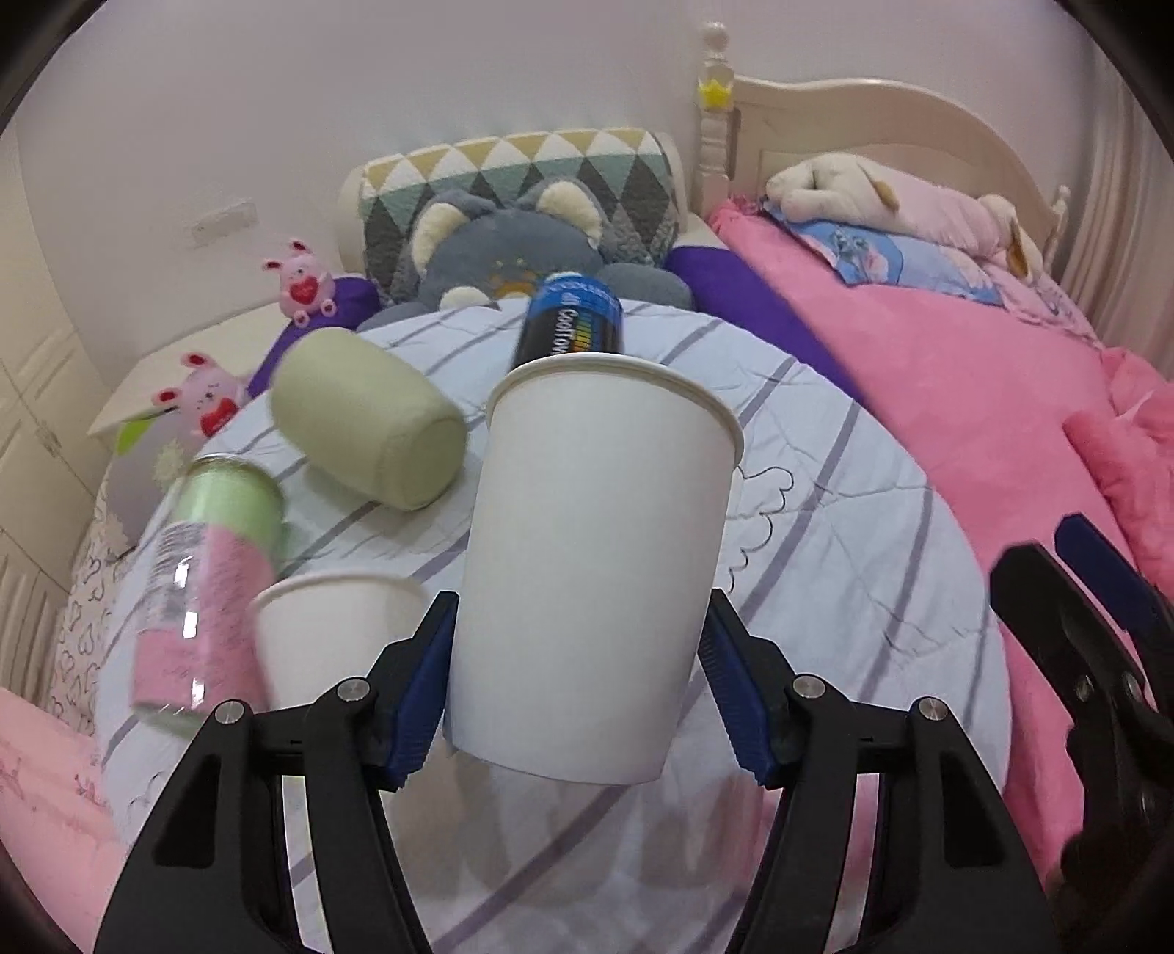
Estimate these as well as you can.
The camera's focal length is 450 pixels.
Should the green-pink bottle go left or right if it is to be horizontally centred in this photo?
right
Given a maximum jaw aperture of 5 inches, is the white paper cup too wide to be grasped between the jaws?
no
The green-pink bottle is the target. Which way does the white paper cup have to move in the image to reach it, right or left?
left
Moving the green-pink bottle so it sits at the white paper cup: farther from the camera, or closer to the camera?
closer
